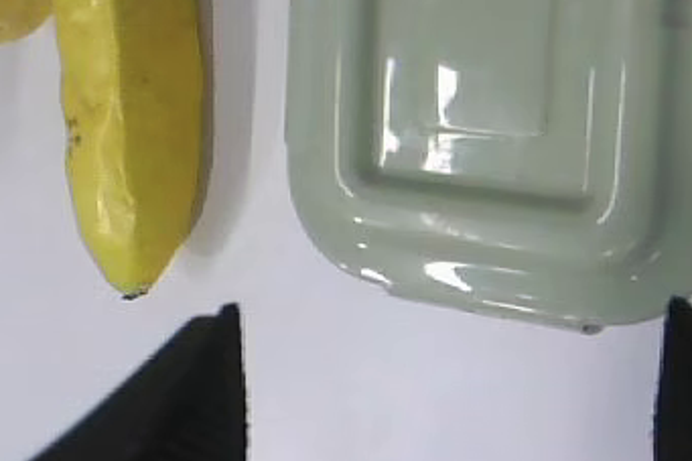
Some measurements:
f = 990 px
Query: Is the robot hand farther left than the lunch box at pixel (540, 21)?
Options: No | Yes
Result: Yes
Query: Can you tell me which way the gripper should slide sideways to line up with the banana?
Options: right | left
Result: left
